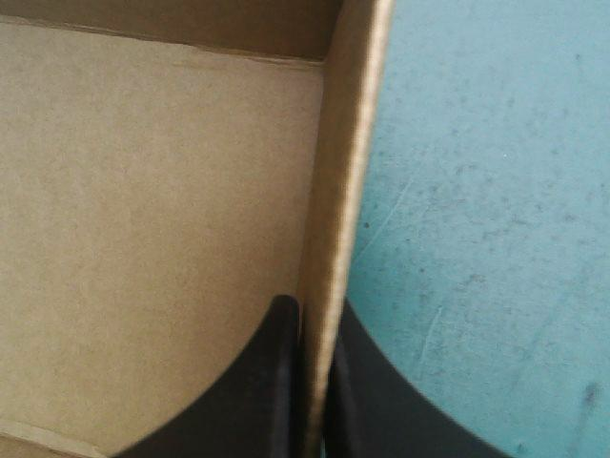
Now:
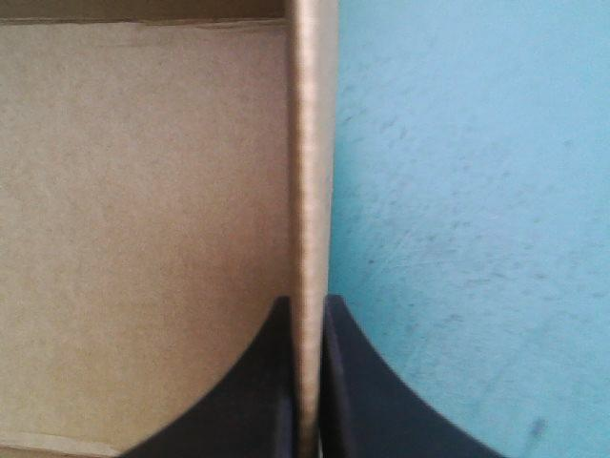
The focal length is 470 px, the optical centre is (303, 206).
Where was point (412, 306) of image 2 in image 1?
[423, 272]
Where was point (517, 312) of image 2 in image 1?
[547, 261]
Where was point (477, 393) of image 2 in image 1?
[514, 363]
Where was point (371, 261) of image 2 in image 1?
[366, 225]
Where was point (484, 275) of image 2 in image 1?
[503, 223]
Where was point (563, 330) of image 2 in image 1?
[604, 275]
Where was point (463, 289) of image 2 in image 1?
[480, 244]
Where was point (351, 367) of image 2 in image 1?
on the gripper
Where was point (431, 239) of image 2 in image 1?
[434, 190]
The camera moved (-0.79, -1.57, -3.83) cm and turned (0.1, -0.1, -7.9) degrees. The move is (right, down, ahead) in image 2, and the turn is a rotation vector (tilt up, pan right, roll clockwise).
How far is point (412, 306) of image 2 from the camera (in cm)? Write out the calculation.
In image 1: (423, 272)
Lens distortion: small
Without the rotation = (423, 272) rotated by (-0.1, 0.1, 7.9) degrees = (414, 289)
Shift in y = 289 − 306 = -17 px
Pixels from centre = 289 − 206 = 83 px
Depth = (focal length × move down − pixels from centre × move ahead) ÷ shift = (470 × (-1.57) − 83 × (-3.83)) ÷ (-17) = (-737.9 − (-317.89)) ÷ (-17) = -420.01 ÷ (-17) = 24.7 cm
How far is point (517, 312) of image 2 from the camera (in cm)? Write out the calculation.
In image 1: (547, 261)
Lens distortion: small
Without the rotation = (547, 261) rotated by (-0.1, 0.1, 7.9) degrees = (538, 295)
Shift in x = 538 − 517 = 21 px
Pixels from centre = 538 − 303 = 235 px
Depth = (focal length × move right − pixels from centre × move ahead) ÷ shift = (470 × (-0.79) − 235 × (-3.83)) ÷ 21 = (-371.3 − (-900.05)) ÷ 21 = 528.75 ÷ 21 = 25.2 cm
